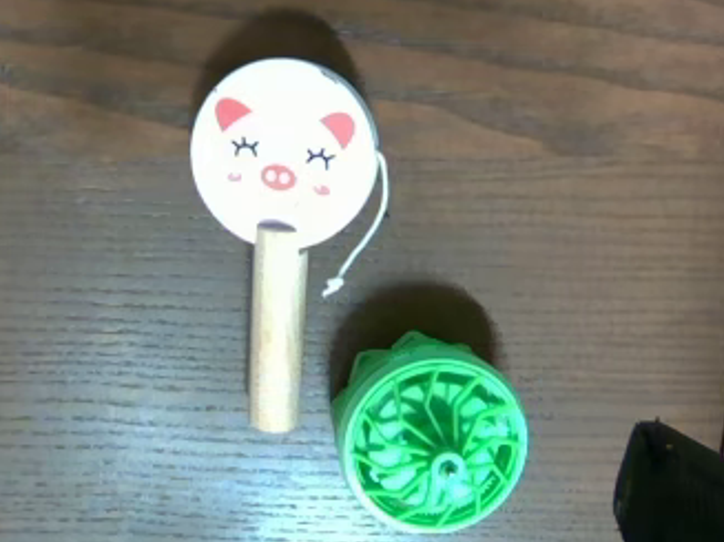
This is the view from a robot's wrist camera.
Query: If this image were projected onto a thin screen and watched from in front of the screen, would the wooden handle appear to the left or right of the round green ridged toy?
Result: left
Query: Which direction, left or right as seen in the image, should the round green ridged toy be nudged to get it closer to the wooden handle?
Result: left
